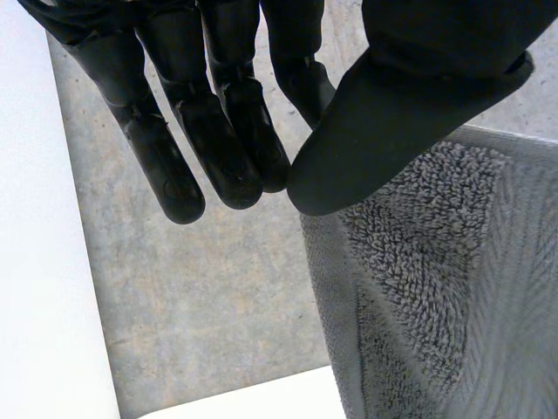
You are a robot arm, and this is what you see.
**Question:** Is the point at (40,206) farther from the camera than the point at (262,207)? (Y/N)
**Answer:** N

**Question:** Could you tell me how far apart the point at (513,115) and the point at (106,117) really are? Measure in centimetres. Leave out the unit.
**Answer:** 81.9

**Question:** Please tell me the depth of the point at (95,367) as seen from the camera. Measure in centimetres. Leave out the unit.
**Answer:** 56.6

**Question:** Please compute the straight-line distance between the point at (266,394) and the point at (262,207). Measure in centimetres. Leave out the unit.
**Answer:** 33.0

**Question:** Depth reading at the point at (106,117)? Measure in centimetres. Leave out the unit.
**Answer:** 66.0

